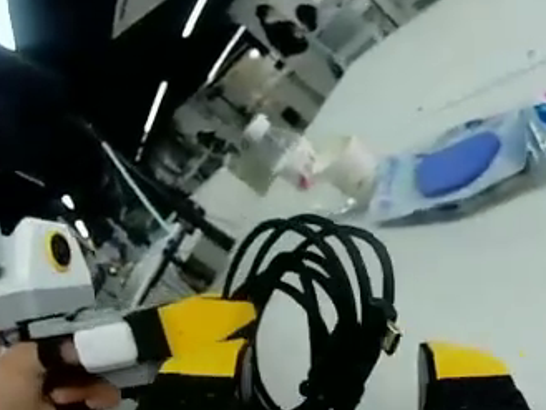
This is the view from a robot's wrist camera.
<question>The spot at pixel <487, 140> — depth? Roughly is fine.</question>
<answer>The spot at pixel <487, 140> lies at roughly 1 foot from the camera.</answer>
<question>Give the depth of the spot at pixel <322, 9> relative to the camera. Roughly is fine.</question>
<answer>In camera coordinates, the spot at pixel <322, 9> has a depth of 9 feet.</answer>
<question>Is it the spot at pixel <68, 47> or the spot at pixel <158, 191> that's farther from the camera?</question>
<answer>Comparing the spot at pixel <158, 191> and the spot at pixel <68, 47>, the more distant object is the spot at pixel <68, 47>.</answer>
